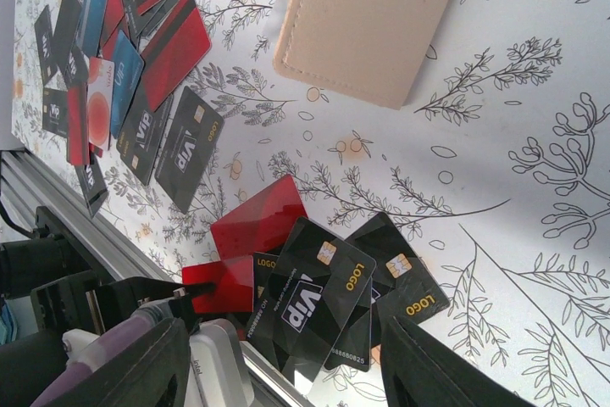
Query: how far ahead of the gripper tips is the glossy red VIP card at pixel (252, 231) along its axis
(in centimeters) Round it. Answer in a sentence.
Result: In the pointing direction, the distance still to close between the jaws and the glossy red VIP card at pixel (252, 231) is 14 centimetres.
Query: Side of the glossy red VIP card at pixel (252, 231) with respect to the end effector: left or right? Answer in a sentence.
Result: The lateral correction needed for the glossy red VIP card at pixel (252, 231) is to the left.
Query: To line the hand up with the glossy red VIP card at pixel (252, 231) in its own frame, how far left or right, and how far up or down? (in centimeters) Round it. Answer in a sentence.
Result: The alignment correction needed for the glossy red VIP card at pixel (252, 231) in gripper coordinates is 3 centimetres to the left and 5 centimetres down.
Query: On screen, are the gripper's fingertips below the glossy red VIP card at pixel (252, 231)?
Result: Yes.
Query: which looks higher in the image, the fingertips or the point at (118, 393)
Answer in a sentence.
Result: In the image, the fingertips appear higher than the point at (118, 393).
